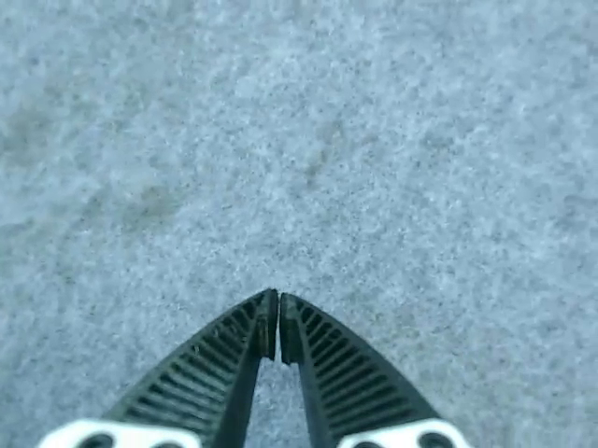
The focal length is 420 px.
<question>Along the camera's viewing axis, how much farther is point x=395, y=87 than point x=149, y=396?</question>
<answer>0.063 meters.</answer>
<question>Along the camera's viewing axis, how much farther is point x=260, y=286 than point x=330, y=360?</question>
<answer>0.042 meters.</answer>
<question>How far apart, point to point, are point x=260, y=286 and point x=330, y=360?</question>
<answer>0.049 meters.</answer>
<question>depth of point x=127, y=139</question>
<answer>0.151 meters.</answer>
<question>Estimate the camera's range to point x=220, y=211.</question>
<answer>0.144 meters.</answer>
